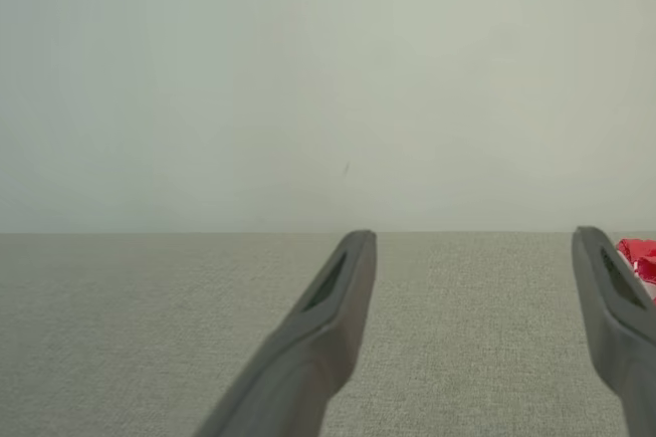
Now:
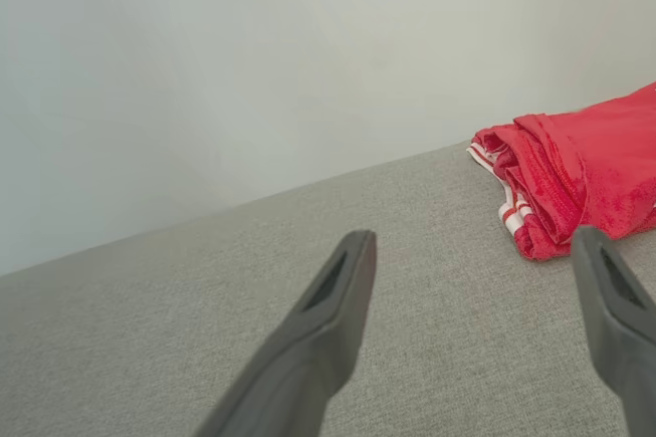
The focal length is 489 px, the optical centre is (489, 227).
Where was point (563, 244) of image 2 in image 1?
out of view
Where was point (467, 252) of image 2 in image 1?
[602, 409]
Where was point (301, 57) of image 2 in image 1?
[458, 101]
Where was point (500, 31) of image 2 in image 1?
out of view
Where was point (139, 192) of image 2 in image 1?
[269, 185]
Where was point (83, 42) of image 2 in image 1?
[264, 38]
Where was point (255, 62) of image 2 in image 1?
[413, 95]
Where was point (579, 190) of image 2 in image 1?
out of view
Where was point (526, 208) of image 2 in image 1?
out of view
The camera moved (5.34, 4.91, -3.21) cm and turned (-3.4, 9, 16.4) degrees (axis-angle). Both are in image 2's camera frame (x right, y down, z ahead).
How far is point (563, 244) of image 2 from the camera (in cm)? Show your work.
In image 1: out of view, so can't triangulate
Estimated depth ≈ 26.7 cm
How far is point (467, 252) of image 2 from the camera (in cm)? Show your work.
In image 1: (602, 409)
Lens distortion: small
With the camera's turn undone = (602, 409) rotated by (3.4, -9, -16.4) degrees = (563, 346)
Shift in x = 563 - 467 = 96 px
Pixels from centre = 563 - 489 = 74 px
Depth = (focal length · move right - pixels from centre · move ahead) / shift = (489 · 5.34 - 74 · (-3.21)) / 96 = (2611.26 - (-237.54)) / 96 = 2848.8 / 96 = 29.7 cm
